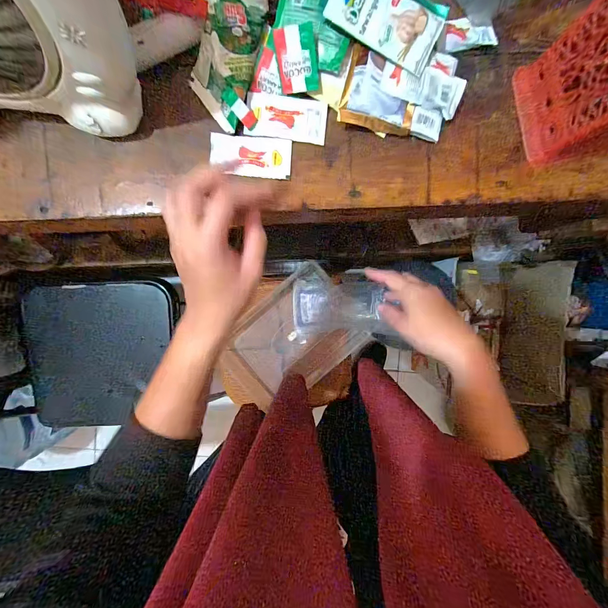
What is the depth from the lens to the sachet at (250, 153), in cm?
29.4
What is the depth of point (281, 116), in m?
0.289
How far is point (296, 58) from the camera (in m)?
0.270
